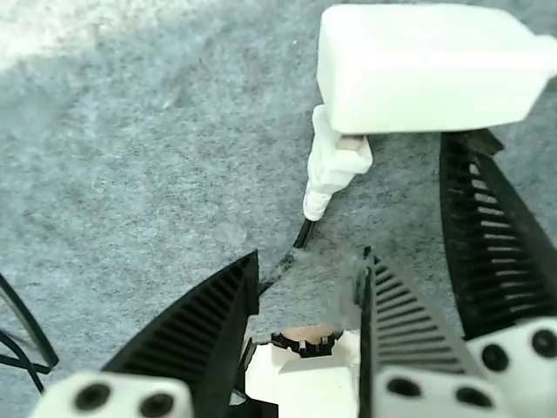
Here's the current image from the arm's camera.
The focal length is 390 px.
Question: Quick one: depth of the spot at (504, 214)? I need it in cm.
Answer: 9.7 centimetres

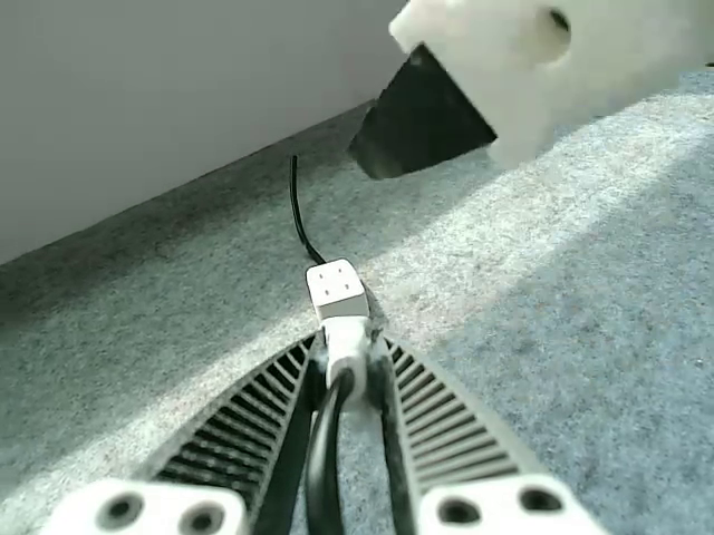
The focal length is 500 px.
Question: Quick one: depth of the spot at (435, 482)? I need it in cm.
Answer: 8.2 centimetres

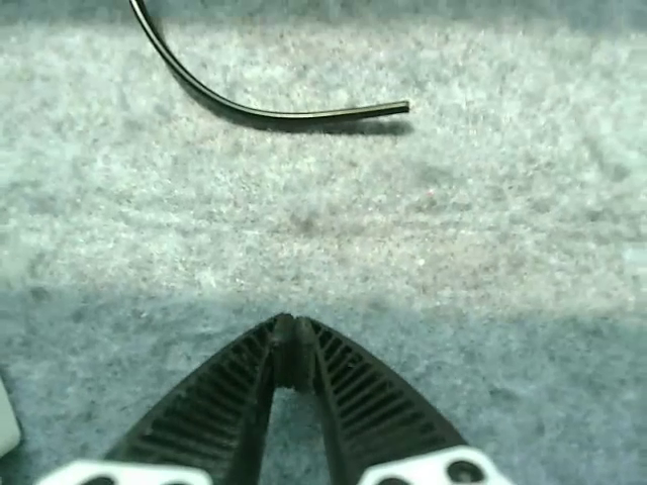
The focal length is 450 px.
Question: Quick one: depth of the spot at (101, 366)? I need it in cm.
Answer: 12.9 centimetres

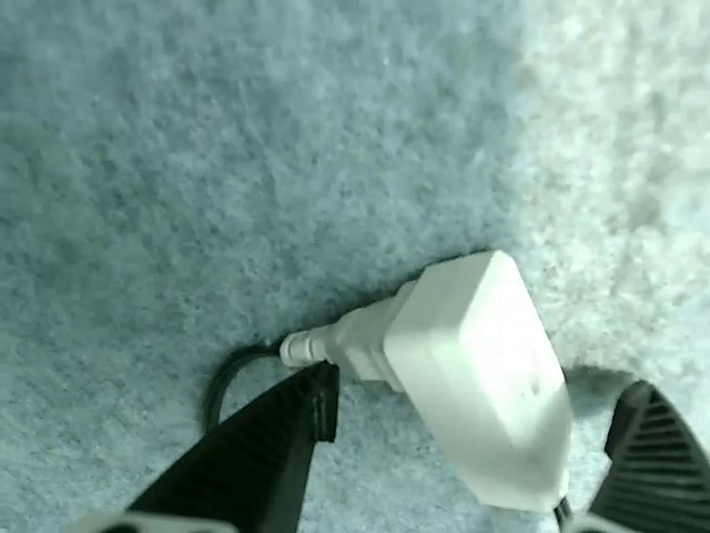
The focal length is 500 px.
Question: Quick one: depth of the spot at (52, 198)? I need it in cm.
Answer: 11.5 centimetres

